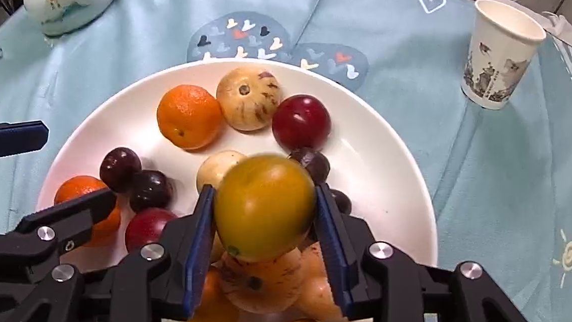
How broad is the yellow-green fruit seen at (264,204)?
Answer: about 0.034 meters
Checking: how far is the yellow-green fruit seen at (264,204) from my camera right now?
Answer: about 0.092 meters
